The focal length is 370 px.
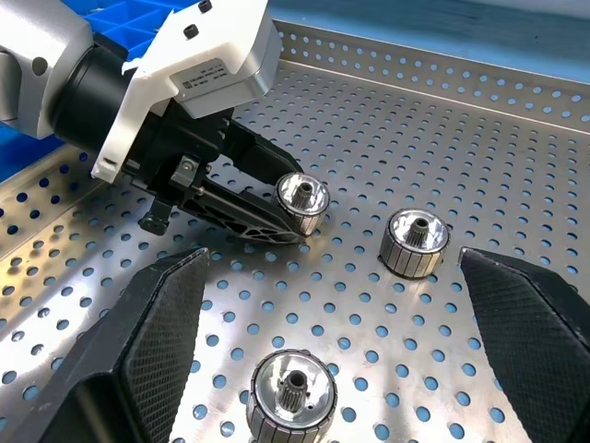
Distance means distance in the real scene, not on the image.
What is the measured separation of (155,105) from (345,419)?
16.5 cm

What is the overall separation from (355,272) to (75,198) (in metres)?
0.20

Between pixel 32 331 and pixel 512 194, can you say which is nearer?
pixel 32 331

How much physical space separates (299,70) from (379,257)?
0.839 ft

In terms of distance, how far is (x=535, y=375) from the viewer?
0.07m

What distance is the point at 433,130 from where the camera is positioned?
1.036 ft

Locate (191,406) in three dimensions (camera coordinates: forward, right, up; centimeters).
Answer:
(16.5, -4.6, -8.4)

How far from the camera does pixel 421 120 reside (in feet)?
1.07

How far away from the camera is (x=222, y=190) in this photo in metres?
0.20

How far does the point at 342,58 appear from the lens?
382mm

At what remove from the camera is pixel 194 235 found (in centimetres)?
23.4

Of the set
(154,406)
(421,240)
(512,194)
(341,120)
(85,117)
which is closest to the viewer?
(154,406)

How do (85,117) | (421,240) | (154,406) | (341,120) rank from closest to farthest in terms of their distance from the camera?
1. (154,406)
2. (85,117)
3. (421,240)
4. (341,120)

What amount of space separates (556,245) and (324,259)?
150 mm

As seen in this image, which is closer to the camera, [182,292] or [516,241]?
[182,292]

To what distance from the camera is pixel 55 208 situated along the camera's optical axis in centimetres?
24.0

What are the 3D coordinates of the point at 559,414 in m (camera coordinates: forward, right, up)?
(0.064, 0.047, -0.034)

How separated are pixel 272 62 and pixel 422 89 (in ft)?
0.87

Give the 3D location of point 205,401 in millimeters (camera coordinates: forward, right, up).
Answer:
(167, -40, -83)

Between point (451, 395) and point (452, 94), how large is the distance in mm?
285

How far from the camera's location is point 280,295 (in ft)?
0.68

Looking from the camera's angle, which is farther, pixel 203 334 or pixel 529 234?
pixel 529 234

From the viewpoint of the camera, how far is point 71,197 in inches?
9.76
